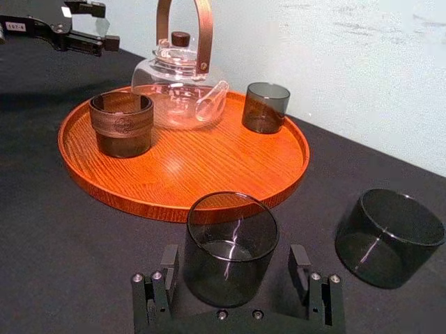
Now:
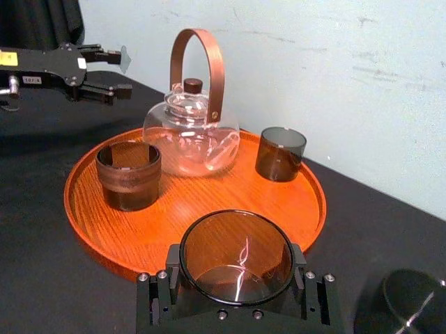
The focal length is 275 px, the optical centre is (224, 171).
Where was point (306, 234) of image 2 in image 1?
[291, 175]
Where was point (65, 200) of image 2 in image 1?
[60, 145]
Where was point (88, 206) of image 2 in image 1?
[83, 154]
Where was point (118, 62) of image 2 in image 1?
[103, 16]
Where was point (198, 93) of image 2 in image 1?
[185, 47]
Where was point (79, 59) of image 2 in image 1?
[63, 8]
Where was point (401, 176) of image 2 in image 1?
[375, 127]
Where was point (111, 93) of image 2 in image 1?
[99, 43]
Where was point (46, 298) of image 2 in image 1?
[53, 228]
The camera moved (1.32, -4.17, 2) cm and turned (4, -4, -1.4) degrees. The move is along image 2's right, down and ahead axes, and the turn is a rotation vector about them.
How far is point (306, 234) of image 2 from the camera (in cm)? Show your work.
In image 1: (291, 175)
Lens distortion: small
Without the rotation = (291, 175) rotated by (-4, 4, 1.4) degrees = (312, 196)
Shift in y = 196 − 234 = -38 px
Pixels from centre = 196 − 171 = 25 px
Depth = (focal length × move down − pixels from centre × move ahead) ÷ shift = (275 × (-4.17) − 25 × 2) ÷ (-38) = (-1146.75 − 50) ÷ (-38) = -1196.75 ÷ (-38) = 31.5 cm
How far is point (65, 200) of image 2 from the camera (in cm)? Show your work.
In image 1: (60, 145)
Lens distortion: small
Without the rotation = (60, 145) rotated by (-4, 4, 1.4) degrees = (86, 161)
Shift in y = 161 − 200 = -39 px
Pixels from centre = 161 − 171 = -10 px
Depth = (focal length × move down − pixels from centre × move ahead) ÷ shift = (275 × (-4.17) − (-10) × 2) ÷ (-39) = (-1146.75 − (-20)) ÷ (-39) = -1126.75 ÷ (-39) = 28.9 cm
